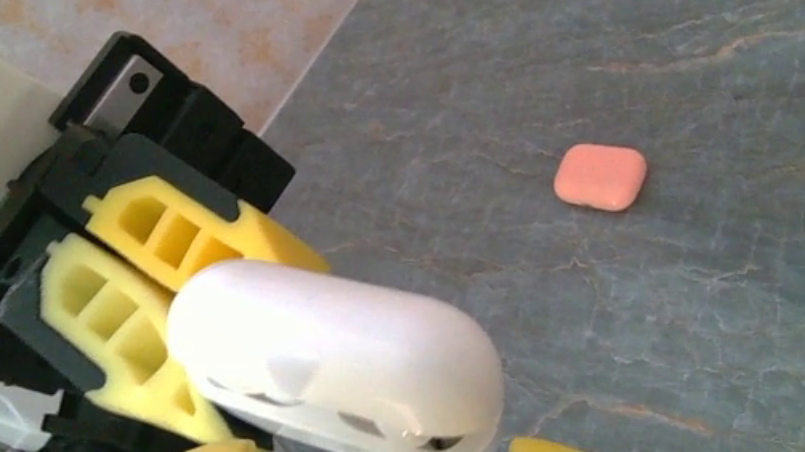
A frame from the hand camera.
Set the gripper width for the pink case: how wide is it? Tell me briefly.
I'd estimate 0.058 m.
